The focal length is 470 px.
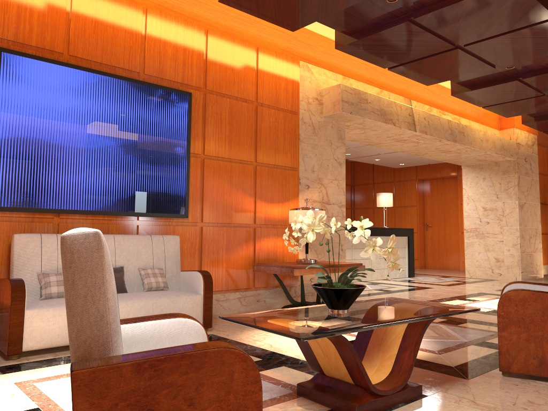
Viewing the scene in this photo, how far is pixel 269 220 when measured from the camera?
6.22 m

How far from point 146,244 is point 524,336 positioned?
3372 millimetres

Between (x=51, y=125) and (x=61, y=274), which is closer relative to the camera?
(x=61, y=274)

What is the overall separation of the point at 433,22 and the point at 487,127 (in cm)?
650

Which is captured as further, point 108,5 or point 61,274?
point 108,5

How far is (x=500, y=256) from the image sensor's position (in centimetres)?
1101

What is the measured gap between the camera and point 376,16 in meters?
5.27

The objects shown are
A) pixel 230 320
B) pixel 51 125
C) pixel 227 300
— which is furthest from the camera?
pixel 227 300

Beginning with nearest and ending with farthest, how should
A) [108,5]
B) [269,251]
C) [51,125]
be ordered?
[51,125] < [108,5] < [269,251]

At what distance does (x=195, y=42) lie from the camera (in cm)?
565

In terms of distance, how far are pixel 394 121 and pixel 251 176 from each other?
9.70 feet

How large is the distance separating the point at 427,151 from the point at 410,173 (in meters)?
4.70

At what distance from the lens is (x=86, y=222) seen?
15.3 feet

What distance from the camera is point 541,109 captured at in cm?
866

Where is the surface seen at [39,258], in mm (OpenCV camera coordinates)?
(-2017, 616, 4077)

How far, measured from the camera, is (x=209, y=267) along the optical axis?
5.56 m

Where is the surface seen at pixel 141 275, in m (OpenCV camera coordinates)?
(-1.28, 0.86, 4.59)

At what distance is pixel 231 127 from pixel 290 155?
104cm

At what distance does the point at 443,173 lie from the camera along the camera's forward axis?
13.7 m

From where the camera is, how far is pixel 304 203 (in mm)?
6744

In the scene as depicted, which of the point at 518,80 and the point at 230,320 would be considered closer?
the point at 230,320

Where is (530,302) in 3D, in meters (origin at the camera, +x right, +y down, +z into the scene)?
(1.72, 0.78, 3.19)

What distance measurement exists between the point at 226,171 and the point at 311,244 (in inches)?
70.2
